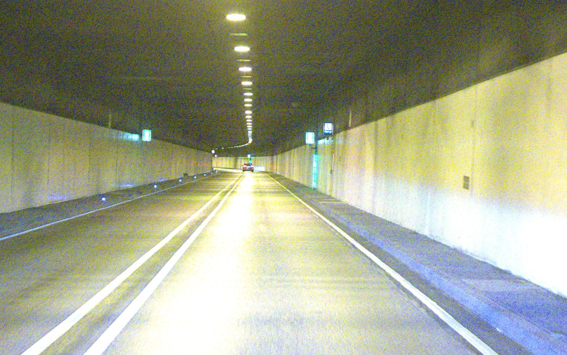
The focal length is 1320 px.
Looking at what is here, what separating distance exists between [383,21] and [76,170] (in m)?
15.1

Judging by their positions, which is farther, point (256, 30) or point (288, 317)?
point (256, 30)

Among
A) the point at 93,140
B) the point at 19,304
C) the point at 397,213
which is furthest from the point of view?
the point at 93,140

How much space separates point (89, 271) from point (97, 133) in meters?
31.0

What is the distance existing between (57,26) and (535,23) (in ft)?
64.7

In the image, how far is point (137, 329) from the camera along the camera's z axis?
1202 cm

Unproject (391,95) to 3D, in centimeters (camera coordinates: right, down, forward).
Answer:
(296, -225, 3621)

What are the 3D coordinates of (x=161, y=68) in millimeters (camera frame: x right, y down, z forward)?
(-4617, -4062, 49770)

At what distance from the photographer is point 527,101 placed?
1698 centimetres

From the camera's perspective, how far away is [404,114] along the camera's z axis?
3247cm

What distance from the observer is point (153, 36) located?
36144mm

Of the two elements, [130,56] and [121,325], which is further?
[130,56]

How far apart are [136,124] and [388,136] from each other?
28.1 metres

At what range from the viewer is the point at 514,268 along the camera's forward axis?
57.2ft

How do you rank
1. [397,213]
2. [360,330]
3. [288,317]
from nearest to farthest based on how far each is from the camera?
[360,330]
[288,317]
[397,213]

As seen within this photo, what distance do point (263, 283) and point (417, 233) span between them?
9537 mm

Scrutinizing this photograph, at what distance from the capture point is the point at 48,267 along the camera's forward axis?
61.1 ft

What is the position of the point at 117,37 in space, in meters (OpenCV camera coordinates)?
(-4.59, -3.86, 36.61)

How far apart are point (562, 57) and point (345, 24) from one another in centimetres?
1776

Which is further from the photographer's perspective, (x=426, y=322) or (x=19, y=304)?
(x=19, y=304)

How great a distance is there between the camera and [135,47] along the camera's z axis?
129ft

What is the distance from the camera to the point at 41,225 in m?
30.0

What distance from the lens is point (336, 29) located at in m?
33.9
